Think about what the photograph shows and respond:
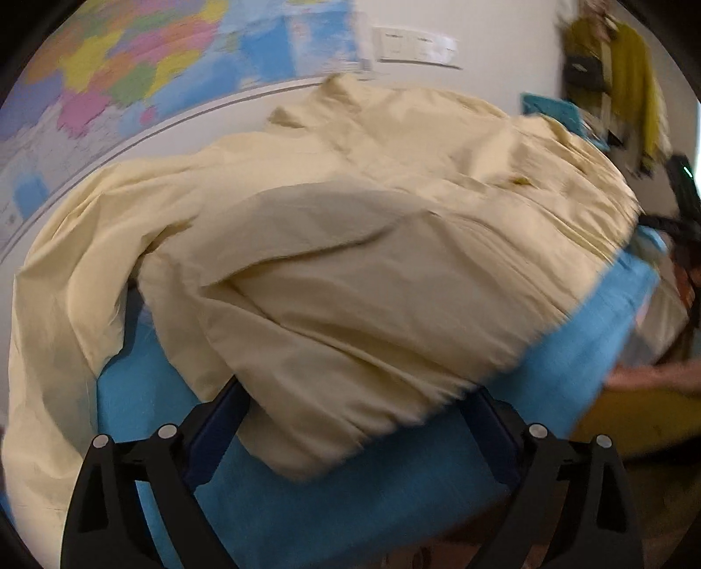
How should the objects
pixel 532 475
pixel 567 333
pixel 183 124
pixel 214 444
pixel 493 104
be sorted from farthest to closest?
1. pixel 493 104
2. pixel 183 124
3. pixel 567 333
4. pixel 214 444
5. pixel 532 475

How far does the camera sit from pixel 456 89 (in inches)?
18.53

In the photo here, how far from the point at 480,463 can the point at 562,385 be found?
0.050m

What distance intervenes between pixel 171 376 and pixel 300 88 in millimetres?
472

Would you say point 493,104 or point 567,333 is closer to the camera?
point 567,333

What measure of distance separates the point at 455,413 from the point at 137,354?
166mm

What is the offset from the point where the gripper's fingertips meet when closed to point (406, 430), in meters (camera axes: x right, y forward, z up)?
(0.020, -0.044, -0.013)

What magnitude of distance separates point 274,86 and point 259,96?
3.2 cm

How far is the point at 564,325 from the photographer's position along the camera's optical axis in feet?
0.340

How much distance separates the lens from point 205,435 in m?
0.064

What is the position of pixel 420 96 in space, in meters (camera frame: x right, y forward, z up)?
(0.098, 0.297, 0.294)

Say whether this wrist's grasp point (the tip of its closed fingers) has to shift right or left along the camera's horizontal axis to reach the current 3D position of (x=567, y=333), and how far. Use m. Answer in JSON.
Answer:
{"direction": "right", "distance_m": 0.106}

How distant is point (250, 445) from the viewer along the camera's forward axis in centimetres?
8.0

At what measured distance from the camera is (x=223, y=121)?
0.330m

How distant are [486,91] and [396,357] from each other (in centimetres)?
81.6

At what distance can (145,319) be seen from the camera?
0.133 metres

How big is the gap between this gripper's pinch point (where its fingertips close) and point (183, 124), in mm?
451

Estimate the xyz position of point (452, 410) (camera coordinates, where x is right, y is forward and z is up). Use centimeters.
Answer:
(3.8, 9.1, -4.2)

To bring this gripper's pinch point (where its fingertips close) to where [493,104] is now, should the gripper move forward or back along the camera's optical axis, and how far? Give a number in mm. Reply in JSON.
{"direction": "forward", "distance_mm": 416}

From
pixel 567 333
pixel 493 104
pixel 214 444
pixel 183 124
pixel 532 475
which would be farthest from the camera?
pixel 493 104

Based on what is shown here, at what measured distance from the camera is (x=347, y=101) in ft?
0.994

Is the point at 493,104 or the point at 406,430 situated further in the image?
the point at 493,104

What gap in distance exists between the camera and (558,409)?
3.01 inches

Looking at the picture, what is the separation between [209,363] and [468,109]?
1.462 ft

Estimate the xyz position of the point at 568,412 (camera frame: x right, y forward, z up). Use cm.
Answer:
(8.7, 7.4, -4.5)

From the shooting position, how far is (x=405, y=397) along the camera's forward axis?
78 millimetres

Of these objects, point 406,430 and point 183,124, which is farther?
point 183,124
